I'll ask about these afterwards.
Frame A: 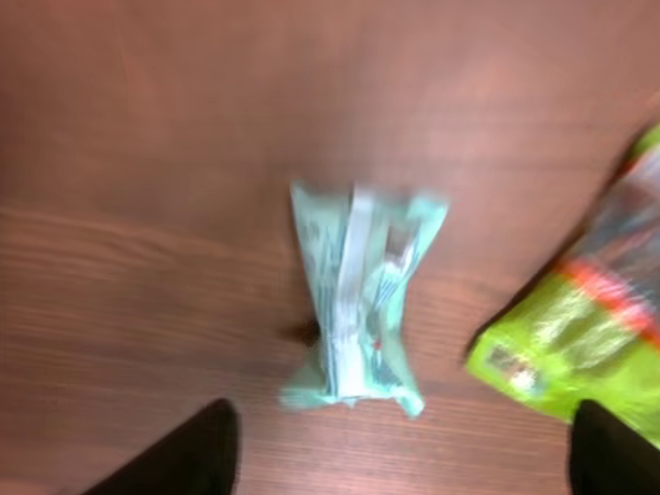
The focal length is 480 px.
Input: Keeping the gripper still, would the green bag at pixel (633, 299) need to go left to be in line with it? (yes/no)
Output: Yes.
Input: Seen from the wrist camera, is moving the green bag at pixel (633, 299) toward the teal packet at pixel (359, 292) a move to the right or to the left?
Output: left
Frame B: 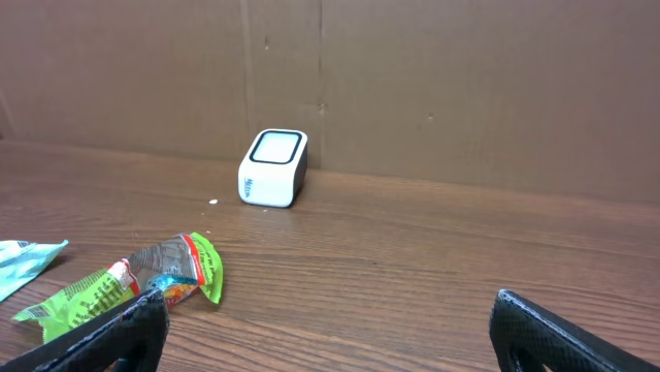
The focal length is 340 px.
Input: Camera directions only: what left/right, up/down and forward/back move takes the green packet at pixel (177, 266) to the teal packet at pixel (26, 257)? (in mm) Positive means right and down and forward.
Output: (-186, -1, +36)
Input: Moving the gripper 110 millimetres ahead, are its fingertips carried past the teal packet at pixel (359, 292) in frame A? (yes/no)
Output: No.
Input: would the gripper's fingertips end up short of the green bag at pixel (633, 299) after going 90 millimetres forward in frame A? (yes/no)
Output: Yes.
